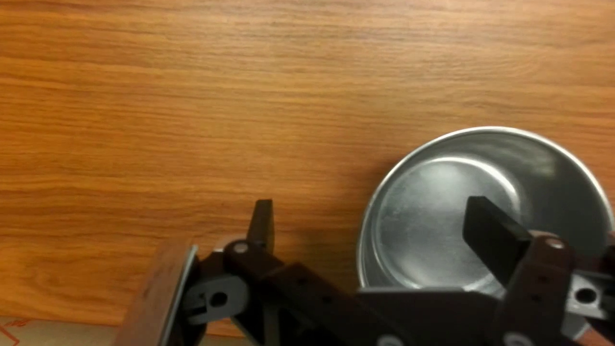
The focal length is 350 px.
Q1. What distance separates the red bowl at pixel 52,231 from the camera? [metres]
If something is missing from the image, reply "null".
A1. null

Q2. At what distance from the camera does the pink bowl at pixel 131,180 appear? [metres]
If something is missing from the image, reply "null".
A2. null

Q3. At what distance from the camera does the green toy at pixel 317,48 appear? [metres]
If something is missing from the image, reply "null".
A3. null

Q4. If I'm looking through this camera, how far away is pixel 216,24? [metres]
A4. approximately 0.212 m

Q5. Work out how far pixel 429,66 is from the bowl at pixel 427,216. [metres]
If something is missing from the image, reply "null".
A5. approximately 0.092 m

